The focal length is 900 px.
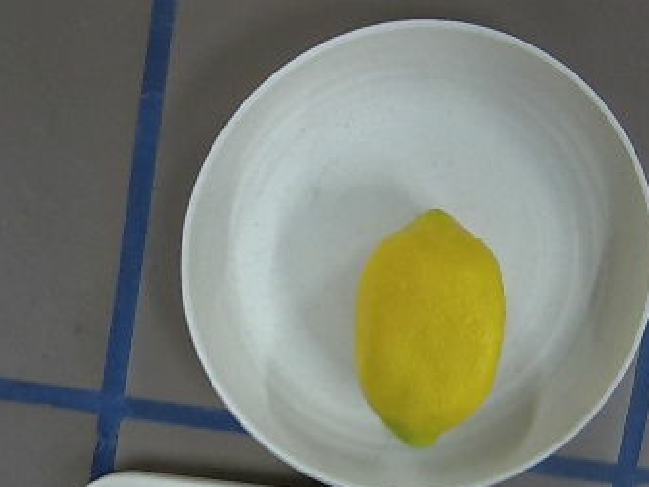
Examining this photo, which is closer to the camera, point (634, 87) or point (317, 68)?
point (317, 68)

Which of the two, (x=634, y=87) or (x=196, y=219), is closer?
(x=196, y=219)

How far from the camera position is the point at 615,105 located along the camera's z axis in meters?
0.392

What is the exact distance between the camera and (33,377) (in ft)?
1.280

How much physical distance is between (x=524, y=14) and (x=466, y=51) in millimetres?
37

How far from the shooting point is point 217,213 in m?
0.372

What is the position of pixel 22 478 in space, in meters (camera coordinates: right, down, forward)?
(-0.134, 0.104, 0.395)

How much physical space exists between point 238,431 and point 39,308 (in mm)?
102

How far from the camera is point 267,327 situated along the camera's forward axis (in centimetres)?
39.0

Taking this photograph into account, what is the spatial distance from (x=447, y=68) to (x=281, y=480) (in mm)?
195

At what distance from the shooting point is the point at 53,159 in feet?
1.246

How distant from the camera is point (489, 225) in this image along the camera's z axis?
0.392m

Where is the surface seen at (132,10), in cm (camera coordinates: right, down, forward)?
(-7.9, -9.6, 37.5)

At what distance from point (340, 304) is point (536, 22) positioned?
0.479 ft

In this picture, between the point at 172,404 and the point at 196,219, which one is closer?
the point at 196,219

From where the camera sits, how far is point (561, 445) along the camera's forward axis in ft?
1.245

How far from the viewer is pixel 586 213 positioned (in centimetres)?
38.9

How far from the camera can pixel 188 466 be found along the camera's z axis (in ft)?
1.311

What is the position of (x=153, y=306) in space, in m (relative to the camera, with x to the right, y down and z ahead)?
(-0.074, 0.027, 0.390)

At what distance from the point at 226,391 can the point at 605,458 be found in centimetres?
17.9

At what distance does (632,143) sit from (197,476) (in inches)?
9.53
